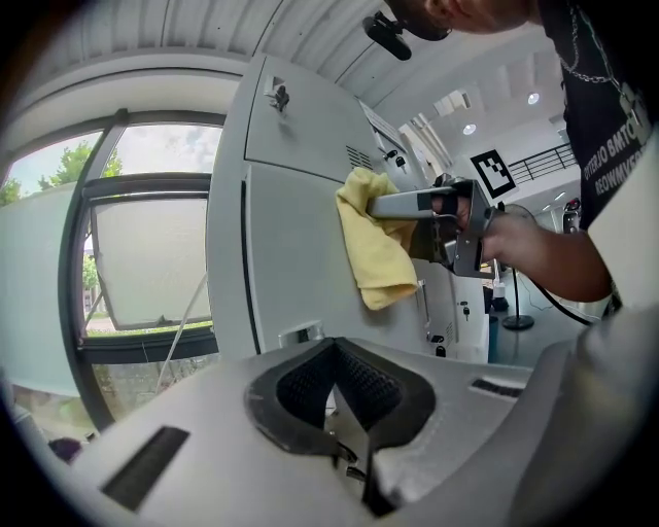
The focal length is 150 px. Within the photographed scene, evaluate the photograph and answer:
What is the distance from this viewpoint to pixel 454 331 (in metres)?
0.420

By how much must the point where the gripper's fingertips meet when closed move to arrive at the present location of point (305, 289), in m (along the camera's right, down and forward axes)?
(-0.031, -0.028, 0.027)

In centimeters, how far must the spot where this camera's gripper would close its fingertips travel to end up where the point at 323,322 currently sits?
3.5

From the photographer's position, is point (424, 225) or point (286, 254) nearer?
point (286, 254)

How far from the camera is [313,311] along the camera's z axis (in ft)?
0.450

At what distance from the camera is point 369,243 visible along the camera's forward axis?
175mm

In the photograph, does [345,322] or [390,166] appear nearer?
[345,322]

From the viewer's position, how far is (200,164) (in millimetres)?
731

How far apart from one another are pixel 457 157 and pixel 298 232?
7.857 m

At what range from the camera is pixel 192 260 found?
67.2 centimetres

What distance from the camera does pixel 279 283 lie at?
0.401 ft

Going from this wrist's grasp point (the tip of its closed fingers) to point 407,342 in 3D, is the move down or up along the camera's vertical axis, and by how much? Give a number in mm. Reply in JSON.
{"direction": "down", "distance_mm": 87}

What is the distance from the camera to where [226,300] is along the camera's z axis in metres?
0.111

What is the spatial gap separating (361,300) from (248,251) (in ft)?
0.443

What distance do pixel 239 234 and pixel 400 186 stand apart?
0.386m

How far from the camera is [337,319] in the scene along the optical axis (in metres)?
0.153

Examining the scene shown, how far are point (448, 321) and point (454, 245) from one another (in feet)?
1.229

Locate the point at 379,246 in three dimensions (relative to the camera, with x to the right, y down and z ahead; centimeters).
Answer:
(5.6, -1.7, 17.2)

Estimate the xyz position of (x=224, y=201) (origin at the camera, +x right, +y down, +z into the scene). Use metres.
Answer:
(-0.099, -0.057, 0.125)

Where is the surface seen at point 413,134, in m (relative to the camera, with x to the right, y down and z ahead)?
(2.464, -3.791, 3.521)

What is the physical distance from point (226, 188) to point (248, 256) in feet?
0.250

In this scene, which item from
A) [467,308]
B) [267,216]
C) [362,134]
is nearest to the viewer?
[267,216]

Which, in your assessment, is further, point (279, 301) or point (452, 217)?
point (452, 217)

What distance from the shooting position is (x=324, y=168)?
8.29 inches

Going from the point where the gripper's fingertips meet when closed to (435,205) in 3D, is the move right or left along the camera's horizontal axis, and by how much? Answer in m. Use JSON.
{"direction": "right", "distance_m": 0.109}

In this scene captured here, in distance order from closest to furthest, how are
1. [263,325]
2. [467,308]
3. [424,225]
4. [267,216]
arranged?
[263,325], [267,216], [424,225], [467,308]

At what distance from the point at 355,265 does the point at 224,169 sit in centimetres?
17.6
